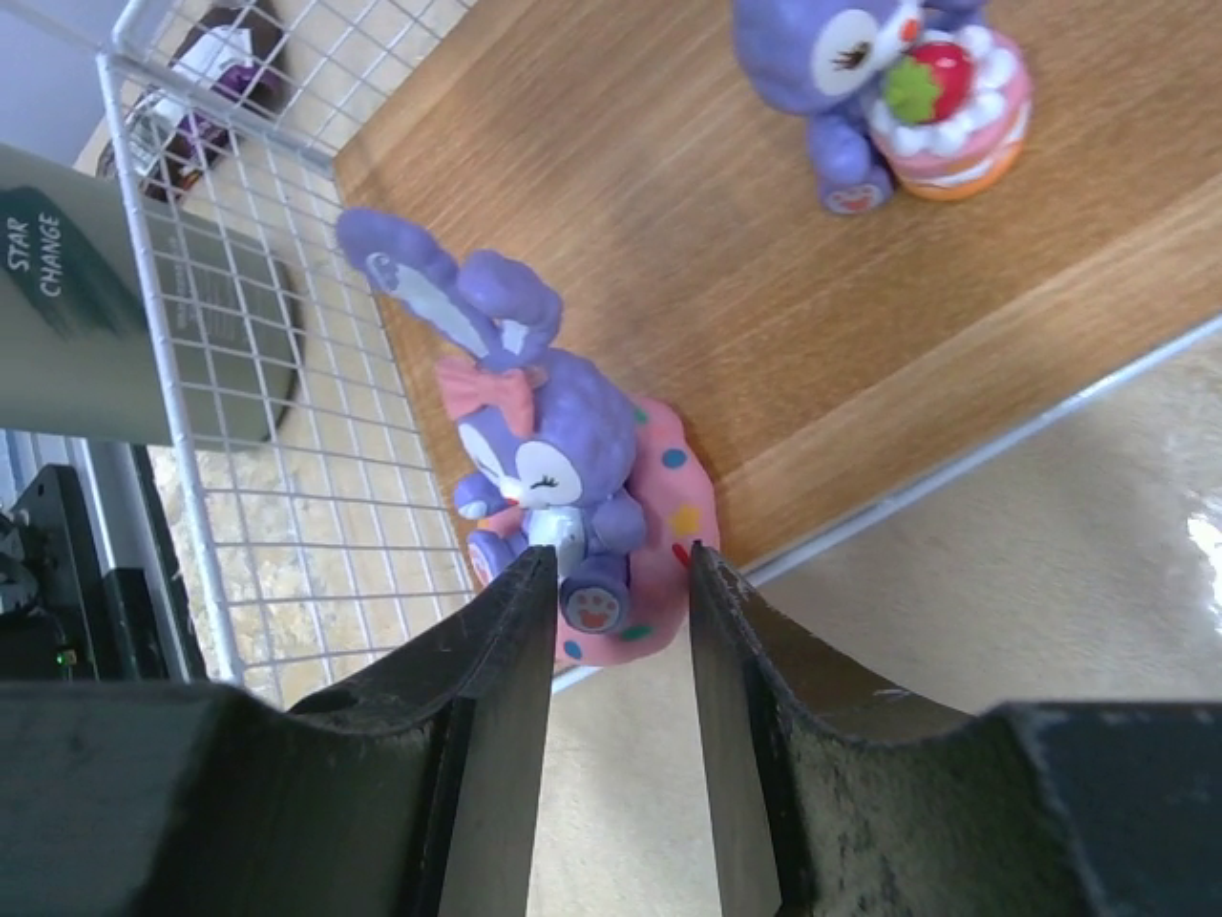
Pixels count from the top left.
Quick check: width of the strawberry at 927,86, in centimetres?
1.4 cm
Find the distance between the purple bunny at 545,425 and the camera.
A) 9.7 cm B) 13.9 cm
B) 13.9 cm
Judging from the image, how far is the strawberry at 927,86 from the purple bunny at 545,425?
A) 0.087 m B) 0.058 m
A) 0.087 m
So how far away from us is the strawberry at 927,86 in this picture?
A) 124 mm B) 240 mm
A) 124 mm
